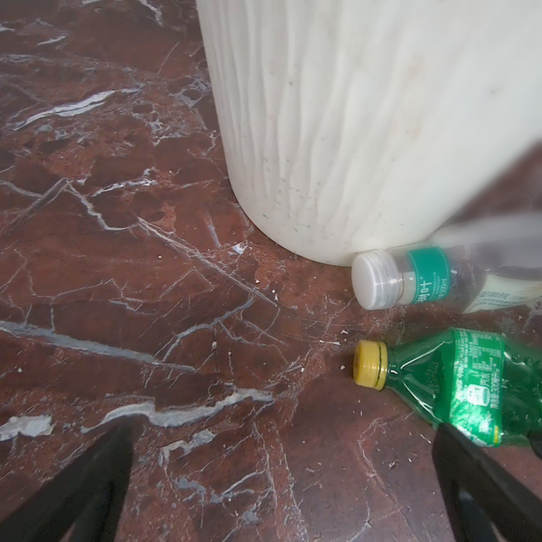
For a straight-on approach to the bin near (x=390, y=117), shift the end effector 5 centimetres right and 8 centimetres up.
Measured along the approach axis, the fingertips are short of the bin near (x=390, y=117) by 8 centimetres.
